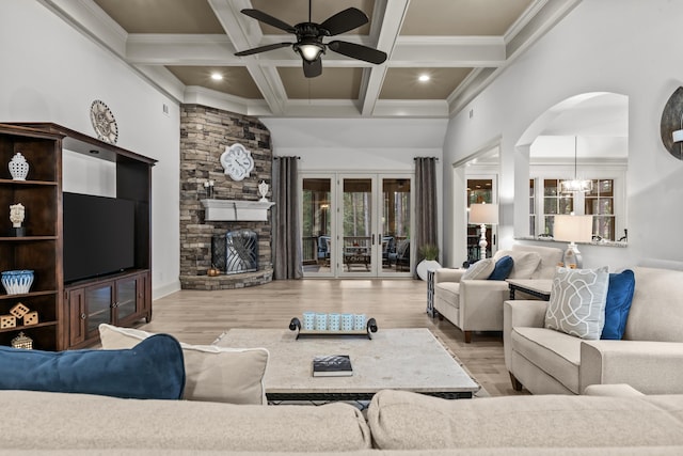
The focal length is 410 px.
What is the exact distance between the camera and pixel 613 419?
0.74 metres

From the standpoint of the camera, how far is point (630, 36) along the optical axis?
3.11m

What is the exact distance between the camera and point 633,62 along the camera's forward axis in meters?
3.08

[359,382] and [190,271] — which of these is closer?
[359,382]

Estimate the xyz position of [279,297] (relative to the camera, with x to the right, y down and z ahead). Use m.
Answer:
(-0.98, 1.09, 6.48)

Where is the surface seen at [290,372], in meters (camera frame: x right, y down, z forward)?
(-0.26, 0.73, 2.10)

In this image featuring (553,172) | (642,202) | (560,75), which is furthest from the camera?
(553,172)

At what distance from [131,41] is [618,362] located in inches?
228

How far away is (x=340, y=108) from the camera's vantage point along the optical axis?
774 centimetres

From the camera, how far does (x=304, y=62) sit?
3.99 metres

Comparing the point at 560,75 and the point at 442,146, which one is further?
the point at 442,146

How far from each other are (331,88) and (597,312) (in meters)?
5.50

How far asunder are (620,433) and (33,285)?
393 cm

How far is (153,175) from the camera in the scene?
6102 millimetres

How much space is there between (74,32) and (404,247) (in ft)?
21.8

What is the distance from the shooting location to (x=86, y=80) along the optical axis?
448cm

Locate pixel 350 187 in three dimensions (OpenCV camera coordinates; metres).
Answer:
(0.19, -0.87, 8.85)

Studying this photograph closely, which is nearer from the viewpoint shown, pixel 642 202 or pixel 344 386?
pixel 344 386

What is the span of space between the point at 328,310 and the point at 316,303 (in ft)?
1.66

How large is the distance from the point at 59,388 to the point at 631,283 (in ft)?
9.37

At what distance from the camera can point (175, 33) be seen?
197 inches

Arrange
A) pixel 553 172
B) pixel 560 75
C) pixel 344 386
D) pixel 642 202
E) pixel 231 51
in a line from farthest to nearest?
pixel 553 172 > pixel 231 51 > pixel 560 75 > pixel 642 202 > pixel 344 386

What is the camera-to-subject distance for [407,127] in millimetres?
8219
